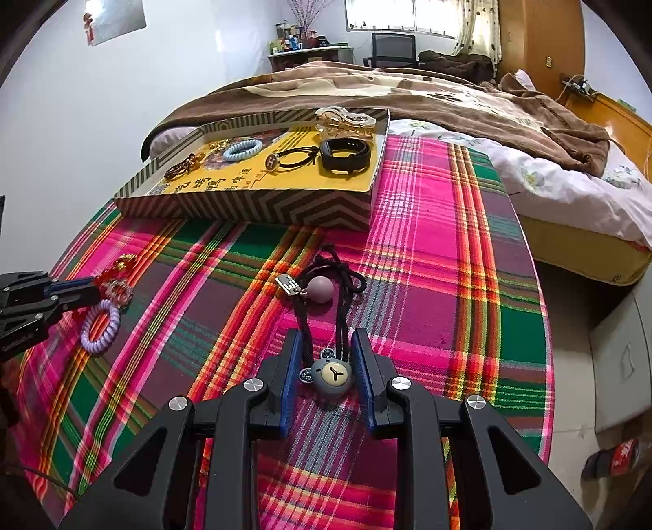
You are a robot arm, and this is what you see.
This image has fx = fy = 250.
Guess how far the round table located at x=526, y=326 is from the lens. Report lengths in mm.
approx. 117 millimetres
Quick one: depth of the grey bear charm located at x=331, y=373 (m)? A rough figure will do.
approx. 0.11 metres
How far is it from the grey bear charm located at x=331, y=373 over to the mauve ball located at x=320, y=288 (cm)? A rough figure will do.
approx. 5 centimetres
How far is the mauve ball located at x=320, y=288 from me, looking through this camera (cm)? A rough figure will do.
approx. 14 centimetres
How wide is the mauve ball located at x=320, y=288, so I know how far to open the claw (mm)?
approx. 16 millimetres
